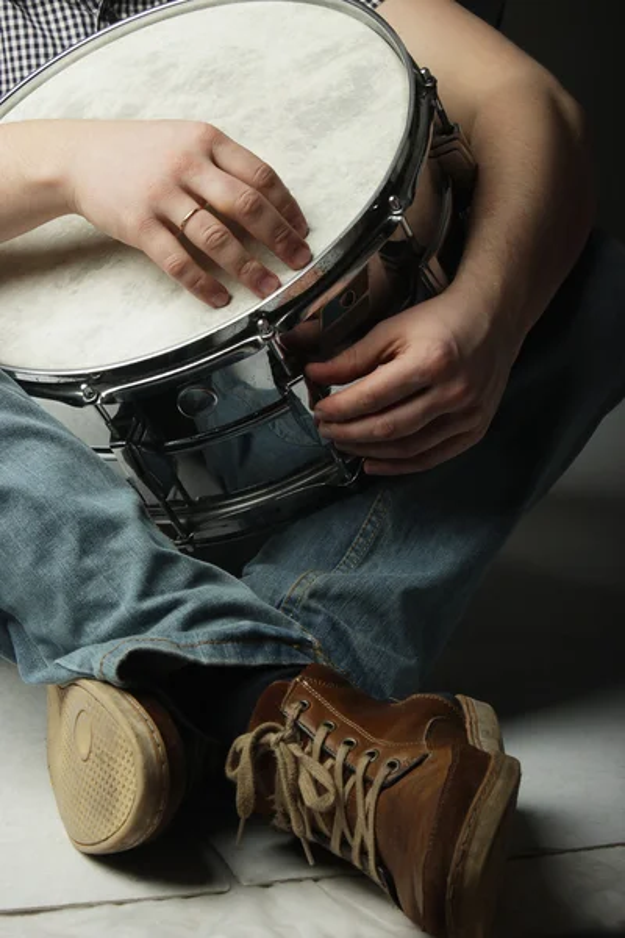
Q1. Let me know whether the brown leather boot at (113,765) exceeds 0.05 metres in width. Return a boolean.
A1. True

Q2. How far is the drum lug at (438,103) away from the brown leather boot at (113,765) in metres?
A2. 0.53 metres

